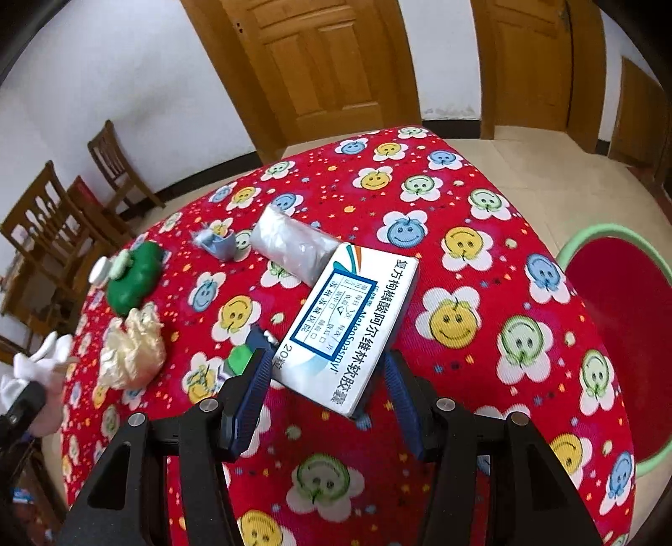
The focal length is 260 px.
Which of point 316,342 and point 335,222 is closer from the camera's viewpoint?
point 316,342

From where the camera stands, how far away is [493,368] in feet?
0.347

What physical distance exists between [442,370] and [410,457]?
4.5 centimetres

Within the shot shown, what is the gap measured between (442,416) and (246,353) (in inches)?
4.17

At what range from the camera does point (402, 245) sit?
0.537 feet

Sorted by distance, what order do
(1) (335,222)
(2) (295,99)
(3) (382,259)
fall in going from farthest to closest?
(2) (295,99) > (1) (335,222) > (3) (382,259)

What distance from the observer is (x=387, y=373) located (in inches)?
4.15

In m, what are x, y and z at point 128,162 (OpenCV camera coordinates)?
(-1.552, -0.960, 1.368)

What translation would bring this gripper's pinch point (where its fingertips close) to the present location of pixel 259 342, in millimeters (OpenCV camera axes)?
(-40, -6, 8)

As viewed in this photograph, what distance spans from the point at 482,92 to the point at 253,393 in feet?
5.110

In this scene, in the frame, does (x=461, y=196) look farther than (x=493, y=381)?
Yes

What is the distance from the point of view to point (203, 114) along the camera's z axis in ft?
3.787

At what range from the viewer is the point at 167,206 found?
1685 mm

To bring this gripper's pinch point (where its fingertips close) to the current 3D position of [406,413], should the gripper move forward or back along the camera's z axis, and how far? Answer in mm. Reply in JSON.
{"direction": "back", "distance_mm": 51}

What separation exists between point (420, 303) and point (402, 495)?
0.336 feet

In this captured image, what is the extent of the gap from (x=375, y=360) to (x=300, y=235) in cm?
9.1

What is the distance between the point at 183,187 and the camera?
1.634m

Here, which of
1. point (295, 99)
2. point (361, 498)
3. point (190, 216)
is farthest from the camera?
point (295, 99)

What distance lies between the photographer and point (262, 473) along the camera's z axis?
10.7 cm

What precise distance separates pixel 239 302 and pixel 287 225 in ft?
0.209

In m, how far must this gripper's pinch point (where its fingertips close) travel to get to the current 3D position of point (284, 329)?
0.040

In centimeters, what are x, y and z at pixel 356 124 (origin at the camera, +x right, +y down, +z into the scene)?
(16.3, -100.6, 137.7)

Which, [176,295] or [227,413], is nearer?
[227,413]

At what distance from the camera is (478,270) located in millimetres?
137

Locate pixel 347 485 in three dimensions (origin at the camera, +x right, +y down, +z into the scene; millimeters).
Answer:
(8, 94, 97)

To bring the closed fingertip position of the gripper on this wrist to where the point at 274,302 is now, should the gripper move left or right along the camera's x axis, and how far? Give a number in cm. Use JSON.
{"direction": "left", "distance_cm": 3.8}

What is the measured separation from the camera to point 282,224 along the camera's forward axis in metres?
0.167
